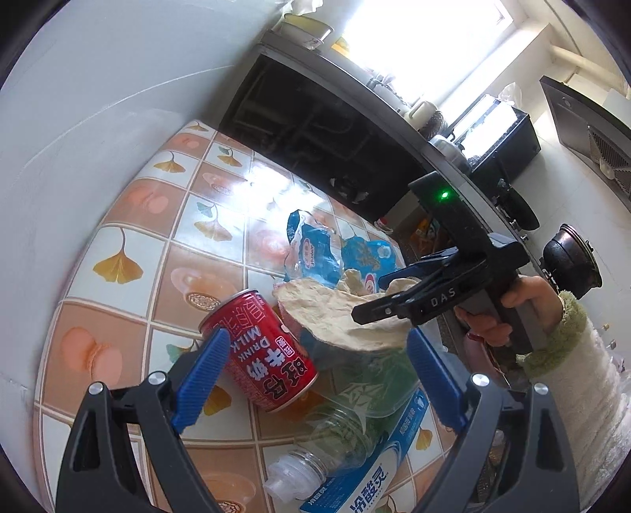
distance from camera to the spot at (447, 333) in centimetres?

77.5

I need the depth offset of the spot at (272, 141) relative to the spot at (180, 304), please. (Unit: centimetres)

108.1

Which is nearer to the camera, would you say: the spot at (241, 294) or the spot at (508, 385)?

spot at (241, 294)

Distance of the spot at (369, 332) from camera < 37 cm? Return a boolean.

true

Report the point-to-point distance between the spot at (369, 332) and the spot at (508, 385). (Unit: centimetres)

79.6

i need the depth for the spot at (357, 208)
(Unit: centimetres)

124.7

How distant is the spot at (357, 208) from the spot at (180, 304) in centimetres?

115.8

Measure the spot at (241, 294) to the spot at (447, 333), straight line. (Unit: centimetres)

84.1

